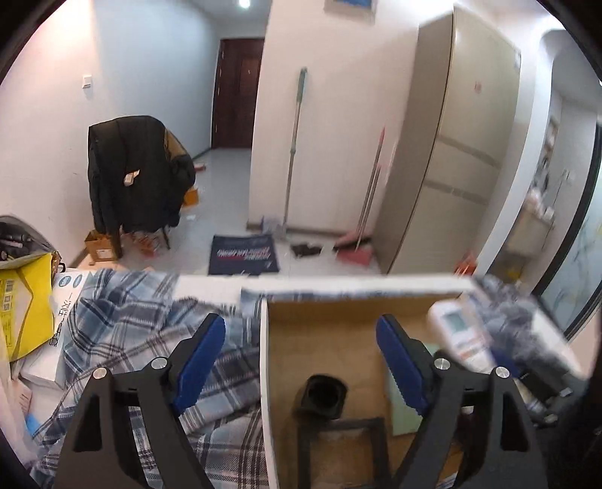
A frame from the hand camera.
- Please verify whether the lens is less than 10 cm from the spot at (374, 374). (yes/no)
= No
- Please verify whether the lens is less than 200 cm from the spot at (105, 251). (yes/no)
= Yes
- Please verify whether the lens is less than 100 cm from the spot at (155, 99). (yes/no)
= No
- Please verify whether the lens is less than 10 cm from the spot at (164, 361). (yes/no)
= Yes
